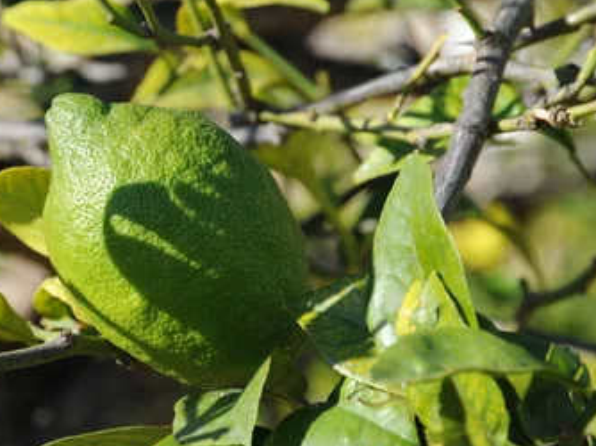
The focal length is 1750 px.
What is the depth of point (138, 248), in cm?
42.3
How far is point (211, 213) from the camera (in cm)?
42.7
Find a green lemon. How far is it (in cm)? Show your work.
Location: (172, 238)
Opposite edges: (61, 95), (261, 363)
Size in the image = √((261 - 61)² + (363 - 95)²) = 334 px
Actual size ≈ 8.2 cm
Distance from the camera = focal length × actual size / size in the image = 1750 × 8.2 / 334 = 43.0 cm
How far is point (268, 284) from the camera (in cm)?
43.1
